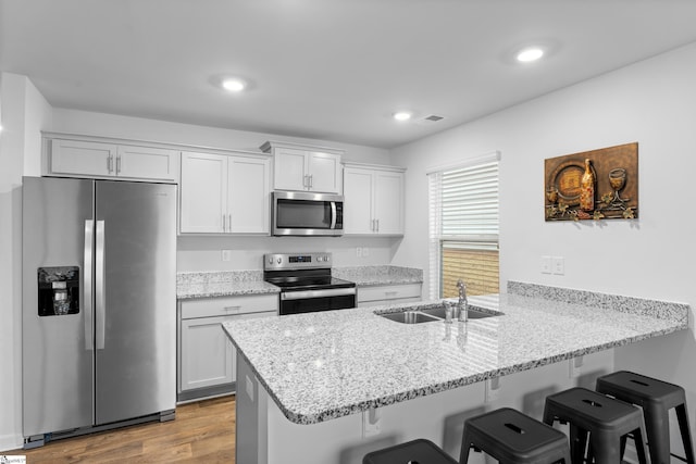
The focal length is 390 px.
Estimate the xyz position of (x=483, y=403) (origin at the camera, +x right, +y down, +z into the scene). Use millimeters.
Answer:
(629, 799, 1813)

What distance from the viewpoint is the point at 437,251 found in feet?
13.0

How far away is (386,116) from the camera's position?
10.9 feet

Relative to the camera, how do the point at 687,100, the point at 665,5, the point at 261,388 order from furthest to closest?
the point at 687,100
the point at 665,5
the point at 261,388

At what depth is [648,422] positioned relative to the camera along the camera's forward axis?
171 centimetres

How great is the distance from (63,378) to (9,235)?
97 cm

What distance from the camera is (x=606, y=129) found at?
2.42 m

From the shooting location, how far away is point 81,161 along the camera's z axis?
9.71 feet

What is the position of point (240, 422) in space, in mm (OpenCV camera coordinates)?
(-491, 872, 1788)

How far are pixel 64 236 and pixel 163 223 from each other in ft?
1.90

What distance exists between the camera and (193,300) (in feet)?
9.94

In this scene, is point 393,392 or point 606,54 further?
point 606,54

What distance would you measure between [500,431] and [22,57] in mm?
3083

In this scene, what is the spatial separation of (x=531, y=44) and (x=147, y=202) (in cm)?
258

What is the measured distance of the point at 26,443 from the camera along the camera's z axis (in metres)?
2.44

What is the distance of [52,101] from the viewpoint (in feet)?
9.72

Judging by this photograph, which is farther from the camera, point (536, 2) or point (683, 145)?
point (683, 145)

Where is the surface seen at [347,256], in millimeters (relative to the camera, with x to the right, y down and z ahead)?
(-6, 280, 4367)

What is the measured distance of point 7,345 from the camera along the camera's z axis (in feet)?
7.98

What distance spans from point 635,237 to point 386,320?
155cm

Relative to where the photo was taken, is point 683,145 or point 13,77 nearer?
point 683,145

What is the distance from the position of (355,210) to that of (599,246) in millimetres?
2264

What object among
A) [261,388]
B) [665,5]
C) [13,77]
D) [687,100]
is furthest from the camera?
[13,77]
